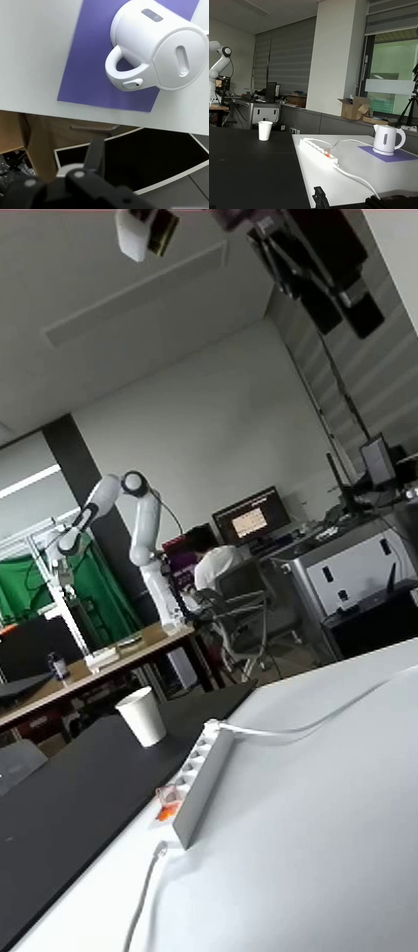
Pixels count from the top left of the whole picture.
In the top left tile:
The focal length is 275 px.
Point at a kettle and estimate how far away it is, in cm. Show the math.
Pixel: (149, 38)
Opposite edges: (135, 90), (174, 13)
Apparent size = sqrt((174 - 135)**2 + (90 - 13)**2) = 86 px
Physical size ~ 15.2 cm
Distance = focal length * physical size / apparent size = 275 * 15.2 / 86 = 48.6 cm
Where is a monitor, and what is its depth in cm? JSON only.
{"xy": [149, 155], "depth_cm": 149.5}
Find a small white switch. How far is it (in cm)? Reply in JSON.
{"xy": [133, 84], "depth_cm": 47.1}
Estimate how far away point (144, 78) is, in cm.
46.8
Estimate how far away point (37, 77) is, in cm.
57.6
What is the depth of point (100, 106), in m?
0.68
